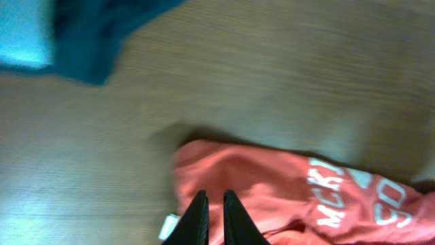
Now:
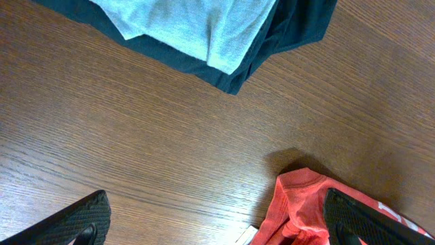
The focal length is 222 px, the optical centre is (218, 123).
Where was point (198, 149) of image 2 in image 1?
[98, 154]
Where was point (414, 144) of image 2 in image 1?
[358, 90]
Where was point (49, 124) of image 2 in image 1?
out of view
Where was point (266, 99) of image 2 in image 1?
[154, 82]
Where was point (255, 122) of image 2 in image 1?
[151, 111]
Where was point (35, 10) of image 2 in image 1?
out of view
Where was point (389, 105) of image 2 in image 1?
[311, 52]
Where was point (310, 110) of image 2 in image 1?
[213, 81]
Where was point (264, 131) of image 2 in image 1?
[166, 117]
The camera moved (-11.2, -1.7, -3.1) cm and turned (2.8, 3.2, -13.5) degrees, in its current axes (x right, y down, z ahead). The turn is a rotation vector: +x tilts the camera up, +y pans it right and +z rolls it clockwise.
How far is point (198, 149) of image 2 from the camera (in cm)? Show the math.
Same point in image 1: (98, 154)
Lens distortion: small
With the camera's turn undone = (98, 154) rotated by (-2.8, -3.2, 13.5) degrees = (75, 135)
Disparity in x = 75 - 198 = -123 px
Pixels from centre = 75 - 218 = -143 px
Depth = (focal length * move right - pixels from centre * move ahead) / disparity = (222 * (-11.2) - (-143) * (-3.1)) / (-123) = (-2486.4 - 443.3) / (-123) = -2929.7 / (-123) = 23.8 cm
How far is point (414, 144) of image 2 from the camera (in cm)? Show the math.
Same point in image 1: (358, 90)
Lens distortion: small
With the camera's turn undone = (358, 90) rotated by (-2.8, -3.2, 13.5) degrees = (343, 133)
Disparity in x = 343 - 414 = -71 px
Pixels from centre = 343 - 218 = 125 px
Depth = (focal length * move right - pixels from centre * move ahead) / disparity = (222 * (-11.2) - 125 * (-3.1)) / (-71) = (-2486.4 - (-387.5)) / (-71) = -2098.9 / (-71) = 29.6 cm
